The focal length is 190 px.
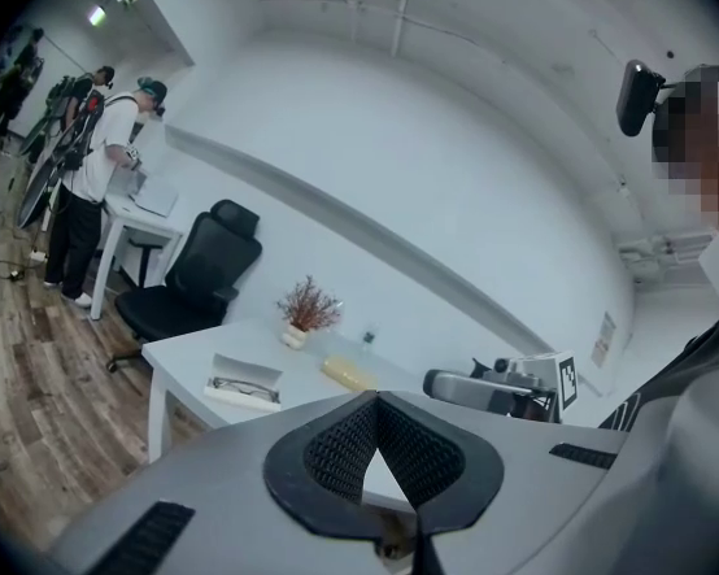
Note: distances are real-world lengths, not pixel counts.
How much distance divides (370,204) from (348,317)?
0.715 m

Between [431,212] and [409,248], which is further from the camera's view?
[409,248]

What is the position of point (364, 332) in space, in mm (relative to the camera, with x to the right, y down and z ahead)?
(28, 296, 1255)

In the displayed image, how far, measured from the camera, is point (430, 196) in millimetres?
1130

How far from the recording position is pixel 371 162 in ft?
3.718

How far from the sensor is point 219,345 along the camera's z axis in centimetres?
46.4

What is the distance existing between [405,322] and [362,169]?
3.355 feet

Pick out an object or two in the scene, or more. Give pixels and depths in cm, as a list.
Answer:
- case (244,384): 36.1 cm

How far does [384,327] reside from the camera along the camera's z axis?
4.126 feet

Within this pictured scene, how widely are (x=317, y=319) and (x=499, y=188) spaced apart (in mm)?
1474

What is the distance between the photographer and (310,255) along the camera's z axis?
126.2 cm

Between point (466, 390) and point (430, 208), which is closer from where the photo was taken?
point (466, 390)

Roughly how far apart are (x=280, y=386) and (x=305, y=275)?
2.866 feet

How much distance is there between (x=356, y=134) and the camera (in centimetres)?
113.7

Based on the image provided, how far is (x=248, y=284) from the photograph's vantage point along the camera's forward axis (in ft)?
4.092

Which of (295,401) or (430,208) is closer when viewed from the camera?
(295,401)

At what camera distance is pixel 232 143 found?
1129 millimetres

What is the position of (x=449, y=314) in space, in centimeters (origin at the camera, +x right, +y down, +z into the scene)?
(62.1, 18.6, 126.3)
